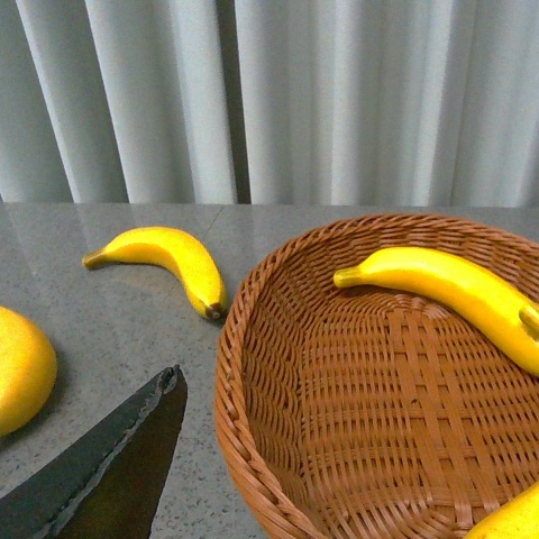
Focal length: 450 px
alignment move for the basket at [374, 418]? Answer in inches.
right by 1.1 / down by 5.7
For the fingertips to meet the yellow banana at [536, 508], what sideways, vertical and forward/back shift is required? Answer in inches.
right by 3.3 / down by 4.2 / forward by 1.4
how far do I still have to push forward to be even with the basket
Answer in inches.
4.7
